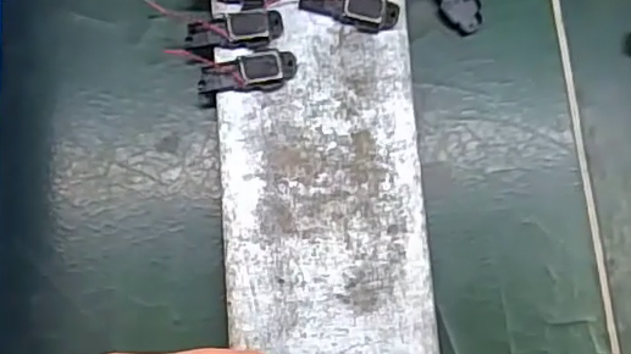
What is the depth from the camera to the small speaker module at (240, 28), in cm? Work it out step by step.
Edges: (187, 32), (282, 25)
Actual size across the line of sight ≈ 3.8 cm
Apparent size = √((282 - 187)² + (32 - 25)²) = 95 px
Focal length ≈ 700 px
Distance from the camera = focal length · actual size / apparent size = 700 · 3.8 / 95 = 28.0 cm
